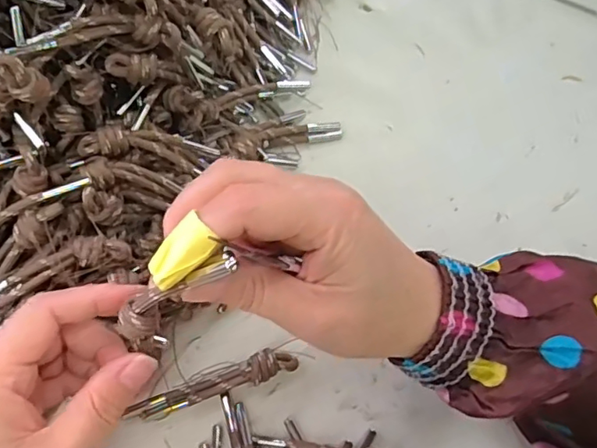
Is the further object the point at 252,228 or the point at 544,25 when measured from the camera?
the point at 544,25

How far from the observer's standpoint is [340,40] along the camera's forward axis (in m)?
0.420

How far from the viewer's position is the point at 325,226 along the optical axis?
7.92 inches

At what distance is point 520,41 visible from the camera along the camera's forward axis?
1.404 feet

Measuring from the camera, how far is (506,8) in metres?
0.451

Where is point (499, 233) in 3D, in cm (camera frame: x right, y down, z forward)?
(12.7, 0.6, 35.5)

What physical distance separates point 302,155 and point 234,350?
139mm

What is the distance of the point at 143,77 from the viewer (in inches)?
11.88

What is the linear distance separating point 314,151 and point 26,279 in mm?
194

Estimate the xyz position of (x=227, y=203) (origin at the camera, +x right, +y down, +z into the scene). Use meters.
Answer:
(-0.025, -0.007, 0.190)

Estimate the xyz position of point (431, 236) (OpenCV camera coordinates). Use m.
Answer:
(0.083, 0.008, 0.352)

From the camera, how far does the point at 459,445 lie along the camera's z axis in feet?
0.965

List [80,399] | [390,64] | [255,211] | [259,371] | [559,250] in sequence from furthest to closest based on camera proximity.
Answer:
[390,64]
[559,250]
[259,371]
[80,399]
[255,211]

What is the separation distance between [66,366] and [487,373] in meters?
0.188

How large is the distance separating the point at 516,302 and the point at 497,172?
15.4 cm

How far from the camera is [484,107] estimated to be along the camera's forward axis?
39.8cm

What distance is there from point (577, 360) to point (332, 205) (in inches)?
4.68

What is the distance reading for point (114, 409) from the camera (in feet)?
0.723

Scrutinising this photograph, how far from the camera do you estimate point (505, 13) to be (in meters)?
0.447

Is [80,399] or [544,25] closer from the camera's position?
[80,399]

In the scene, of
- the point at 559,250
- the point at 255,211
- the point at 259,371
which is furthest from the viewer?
the point at 559,250

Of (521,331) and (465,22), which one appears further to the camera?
(465,22)

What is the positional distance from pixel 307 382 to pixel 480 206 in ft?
0.524
